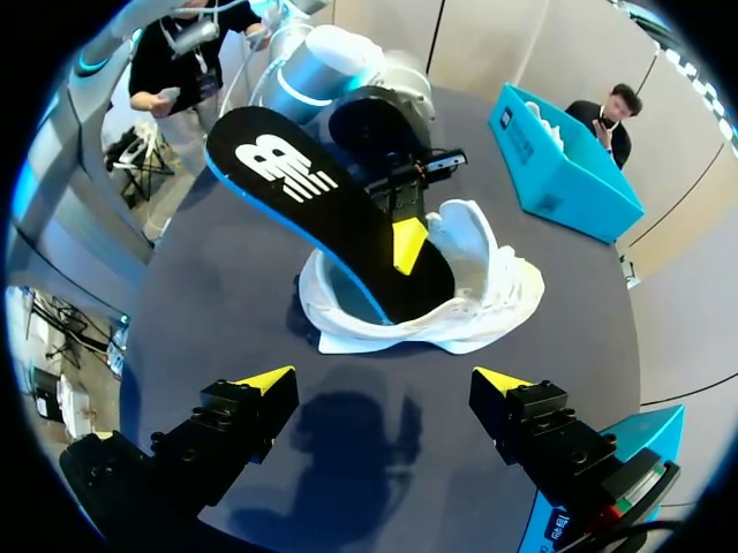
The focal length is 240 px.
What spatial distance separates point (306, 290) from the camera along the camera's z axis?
7.22 inches

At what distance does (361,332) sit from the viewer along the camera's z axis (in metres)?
0.188

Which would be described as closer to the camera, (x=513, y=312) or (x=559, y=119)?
(x=513, y=312)

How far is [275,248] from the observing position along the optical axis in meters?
0.301

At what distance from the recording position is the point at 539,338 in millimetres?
287

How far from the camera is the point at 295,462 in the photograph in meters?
0.198

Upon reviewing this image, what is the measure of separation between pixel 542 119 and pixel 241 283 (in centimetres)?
80.4

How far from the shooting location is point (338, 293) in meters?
0.183

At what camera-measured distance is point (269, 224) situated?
0.316 m

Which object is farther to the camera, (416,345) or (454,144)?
(454,144)

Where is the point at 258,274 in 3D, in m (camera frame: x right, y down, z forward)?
(-0.163, -0.011, 0.283)

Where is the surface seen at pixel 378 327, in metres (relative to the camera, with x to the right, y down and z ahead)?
(-0.005, 0.034, 0.185)

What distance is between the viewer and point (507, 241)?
1.146 feet

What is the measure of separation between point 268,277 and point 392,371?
0.625ft

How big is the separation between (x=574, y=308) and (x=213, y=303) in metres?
0.544

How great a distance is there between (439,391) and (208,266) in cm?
34.6

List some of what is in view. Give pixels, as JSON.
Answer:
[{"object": "insole", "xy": [334, 219]}]

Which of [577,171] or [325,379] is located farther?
[577,171]
